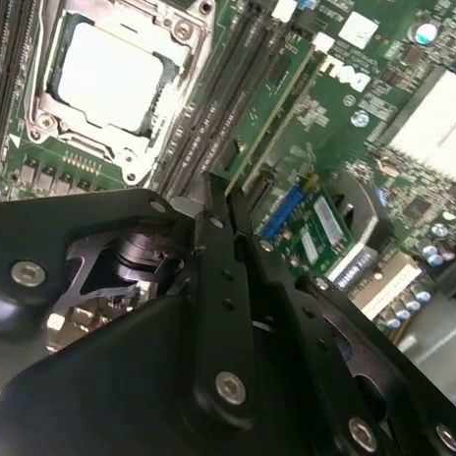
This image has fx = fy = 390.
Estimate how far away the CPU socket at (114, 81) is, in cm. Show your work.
Physical span ~ 7.7 cm
Endpoints: (32, 69), (190, 93)
Apparent span = sqrt((190 - 32)**2 + (93 - 69)**2) = 160 px
Distance from the camera = focal length * physical span / apparent span = 390 * 7.7 / 160 = 18.8 cm
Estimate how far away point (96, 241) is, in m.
0.099
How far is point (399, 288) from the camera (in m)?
0.231
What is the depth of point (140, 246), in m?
0.114
